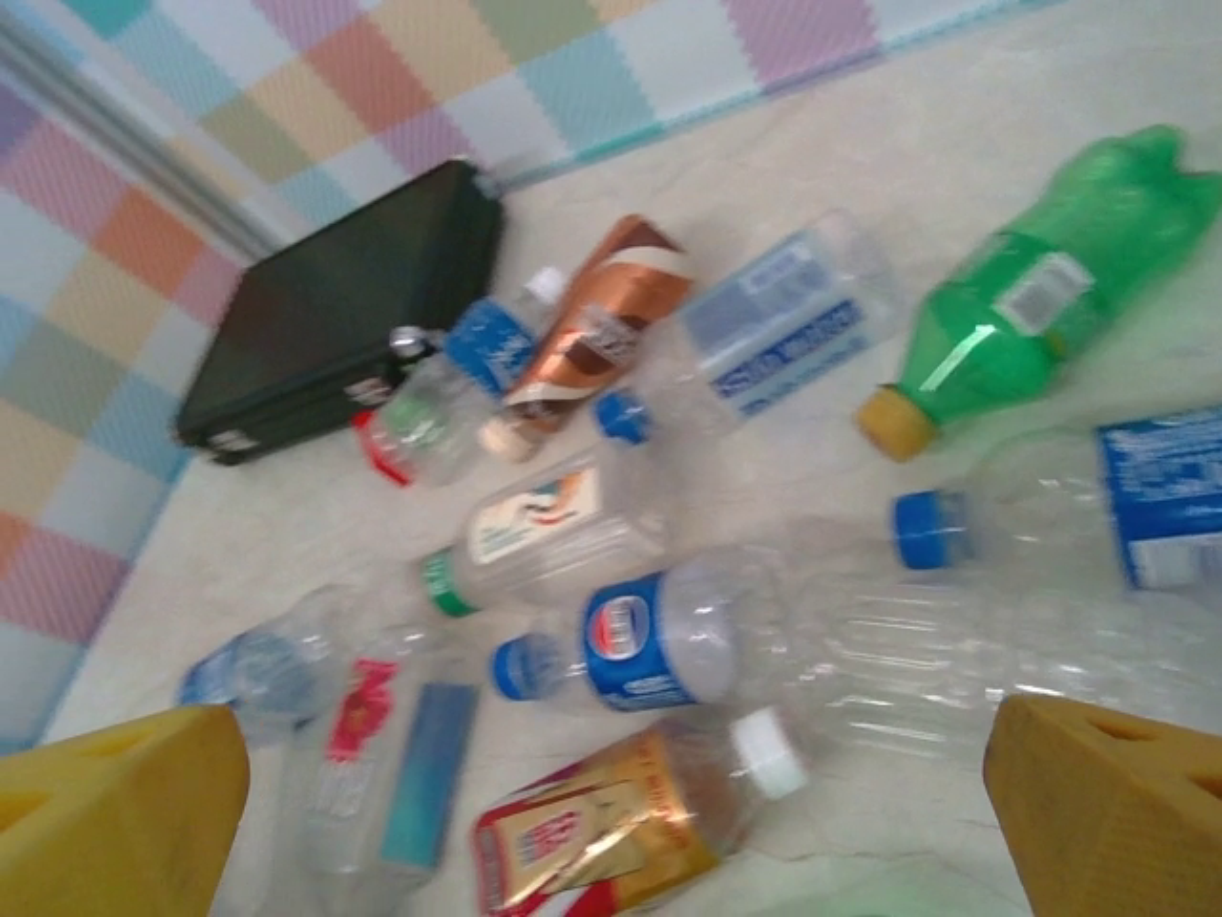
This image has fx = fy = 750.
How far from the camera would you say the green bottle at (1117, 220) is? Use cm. Looks like 28.0 cm.
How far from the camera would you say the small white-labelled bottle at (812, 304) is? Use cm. Looks like 34.3 cm.
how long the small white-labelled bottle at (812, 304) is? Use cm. Maybe 15.9 cm.
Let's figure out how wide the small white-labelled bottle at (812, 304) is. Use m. Around 0.065 m across.
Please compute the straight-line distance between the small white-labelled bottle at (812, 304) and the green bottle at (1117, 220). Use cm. 11.8 cm or so.
